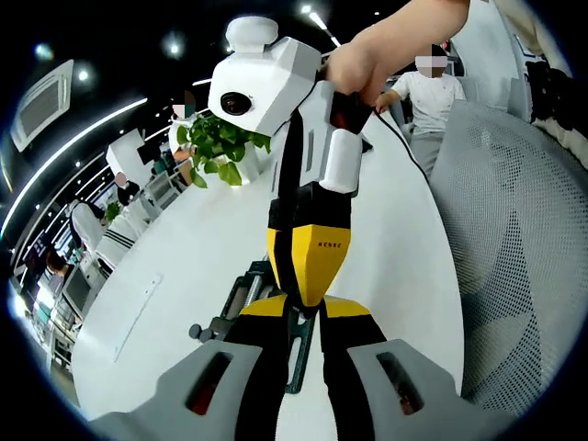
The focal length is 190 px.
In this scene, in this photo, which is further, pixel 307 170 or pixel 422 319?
pixel 422 319

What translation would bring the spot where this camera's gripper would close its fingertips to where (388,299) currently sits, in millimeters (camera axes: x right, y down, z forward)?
(90, 33, 64)

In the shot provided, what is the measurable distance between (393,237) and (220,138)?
52.4 centimetres

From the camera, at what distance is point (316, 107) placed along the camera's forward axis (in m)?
0.100

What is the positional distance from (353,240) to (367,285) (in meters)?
0.080

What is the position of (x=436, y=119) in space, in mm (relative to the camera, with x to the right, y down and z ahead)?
(815, -570, 854)

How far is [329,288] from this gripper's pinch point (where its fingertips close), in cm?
11.6

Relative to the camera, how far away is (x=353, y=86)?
10.6 centimetres

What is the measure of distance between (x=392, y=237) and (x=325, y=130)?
0.667ft

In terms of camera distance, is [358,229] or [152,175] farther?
[152,175]

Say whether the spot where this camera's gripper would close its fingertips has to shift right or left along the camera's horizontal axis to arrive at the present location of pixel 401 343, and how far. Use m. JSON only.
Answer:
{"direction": "right", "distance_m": 0.033}

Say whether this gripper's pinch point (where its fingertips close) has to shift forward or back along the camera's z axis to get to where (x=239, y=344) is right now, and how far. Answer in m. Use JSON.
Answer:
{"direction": "back", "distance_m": 0.058}

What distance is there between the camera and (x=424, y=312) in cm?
14.9

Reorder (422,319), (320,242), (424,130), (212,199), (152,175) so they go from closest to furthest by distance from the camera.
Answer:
1. (320,242)
2. (422,319)
3. (212,199)
4. (424,130)
5. (152,175)

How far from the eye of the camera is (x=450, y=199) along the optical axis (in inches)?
9.00

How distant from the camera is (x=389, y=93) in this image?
0.947 metres

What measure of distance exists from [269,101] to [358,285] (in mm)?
206

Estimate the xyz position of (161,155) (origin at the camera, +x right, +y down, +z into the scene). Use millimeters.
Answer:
(-2522, -1066, 2734)

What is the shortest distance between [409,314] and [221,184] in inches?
31.30

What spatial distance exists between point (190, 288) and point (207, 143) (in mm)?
415

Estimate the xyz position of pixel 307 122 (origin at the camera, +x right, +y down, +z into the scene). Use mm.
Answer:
(4, -56, 109)

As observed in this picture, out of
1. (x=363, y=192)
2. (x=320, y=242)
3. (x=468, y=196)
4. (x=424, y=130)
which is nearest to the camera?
(x=320, y=242)

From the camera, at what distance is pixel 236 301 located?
0.224 m

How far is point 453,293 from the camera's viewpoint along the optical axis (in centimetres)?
14.6

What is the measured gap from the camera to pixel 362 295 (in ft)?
0.650

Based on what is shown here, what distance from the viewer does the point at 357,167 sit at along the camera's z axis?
0.324 ft

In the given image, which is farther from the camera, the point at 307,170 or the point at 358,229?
the point at 358,229
